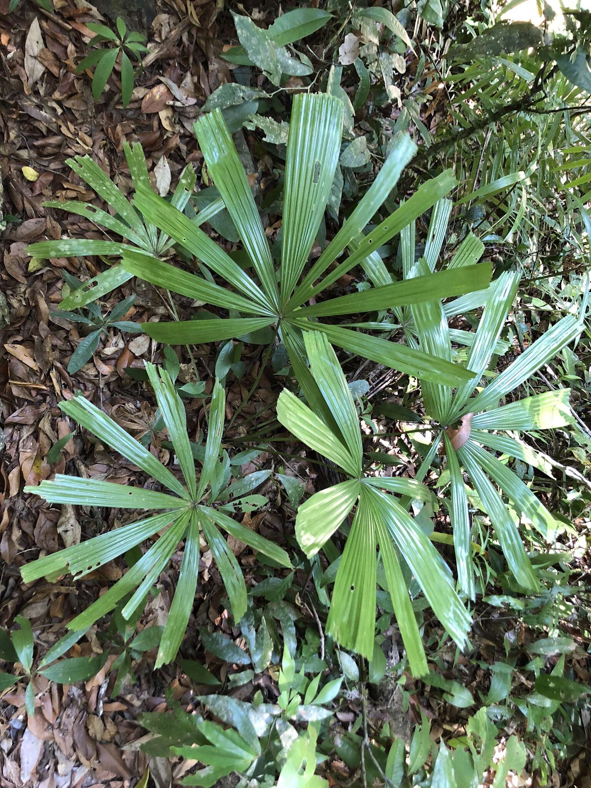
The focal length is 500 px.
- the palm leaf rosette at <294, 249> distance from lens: 89.3 cm
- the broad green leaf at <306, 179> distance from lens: 85.4 cm
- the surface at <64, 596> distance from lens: 132.0 cm
